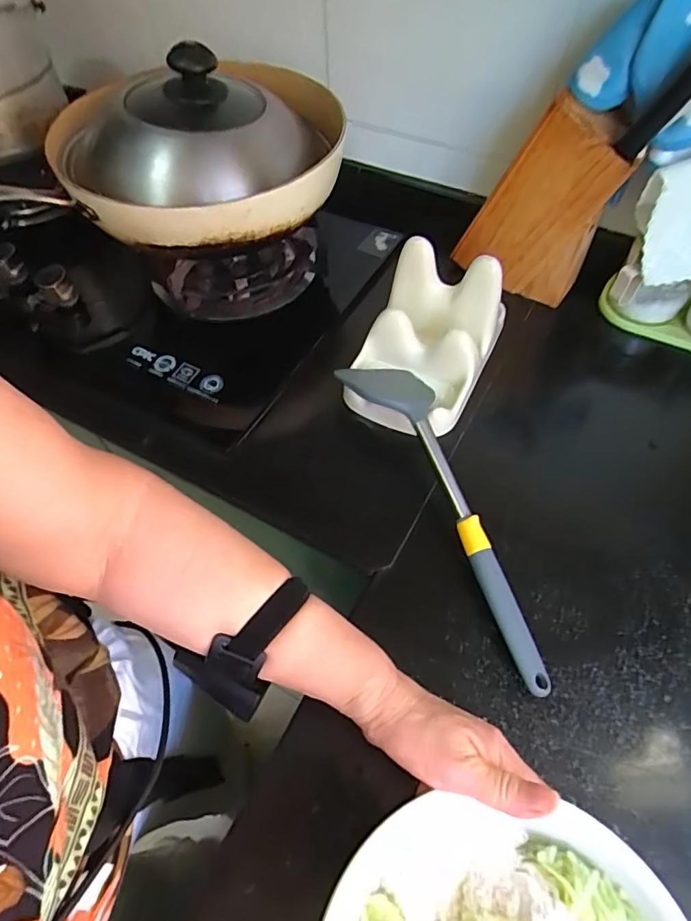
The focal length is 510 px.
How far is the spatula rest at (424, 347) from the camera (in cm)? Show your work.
Opposite edges: (484, 255), (406, 433)
Actual size ≈ 20.7 cm
Apparent size = √((484 − 406)² + (433 − 255)²) = 194 px
Distance = focal length × actual size / apparent size = 510 × 20.7 / 194 = 54.4 cm
